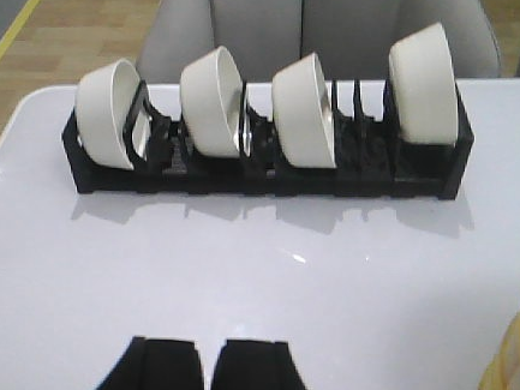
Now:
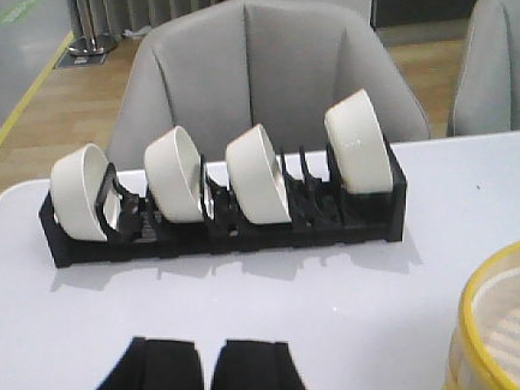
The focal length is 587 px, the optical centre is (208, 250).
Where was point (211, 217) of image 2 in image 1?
[248, 153]
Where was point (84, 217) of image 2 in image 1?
[110, 142]
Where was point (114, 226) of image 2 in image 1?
[142, 153]
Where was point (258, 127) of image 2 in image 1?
[312, 57]
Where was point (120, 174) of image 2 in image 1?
[152, 90]
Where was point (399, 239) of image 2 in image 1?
[452, 197]
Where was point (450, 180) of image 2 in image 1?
[517, 130]
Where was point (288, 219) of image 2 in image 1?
[333, 165]
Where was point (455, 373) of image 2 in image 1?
[505, 379]
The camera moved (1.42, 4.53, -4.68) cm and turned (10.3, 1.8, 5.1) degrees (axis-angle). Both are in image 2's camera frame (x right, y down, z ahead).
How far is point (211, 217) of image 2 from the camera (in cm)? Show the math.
Match in image 1: (248, 153)
Lens distortion: small
Without the rotation = (248, 153) rotated by (-10.3, -1.8, -5.1) degrees = (225, 257)
Disparity in y = 257 - 217 = 40 px
Pixels from centre = 257 - 250 = 7 px
Depth = (focal length × move down - pixels from centre × move ahead) / disparity = (587 × 4.53 - 7 × (-4.68)) / 40 = (2659.11 - (-32.76)) / 40 = 2691.87 / 40 = 67.3 cm
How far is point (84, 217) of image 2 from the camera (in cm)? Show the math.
Match in image 1: (110, 142)
Lens distortion: small
Without the rotation = (110, 142) rotated by (-10.3, -1.8, -5.1) degrees = (88, 258)
Disparity in y = 258 - 217 = 41 px
Pixels from centre = 258 - 250 = 8 px
Depth = (focal length × move down - pixels from centre × move ahead) / disparity = (587 × 4.53 - 8 × (-4.68)) / 41 = (2659.11 - (-37.44)) / 41 = 2696.55 / 41 = 65.8 cm
